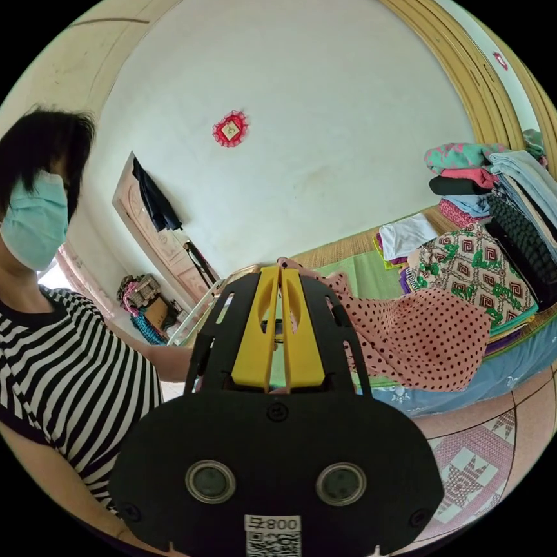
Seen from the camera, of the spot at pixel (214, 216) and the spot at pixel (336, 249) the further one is the spot at pixel (214, 216).
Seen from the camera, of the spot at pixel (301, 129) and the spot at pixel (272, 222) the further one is the spot at pixel (272, 222).
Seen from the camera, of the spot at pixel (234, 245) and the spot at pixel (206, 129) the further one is the spot at pixel (234, 245).
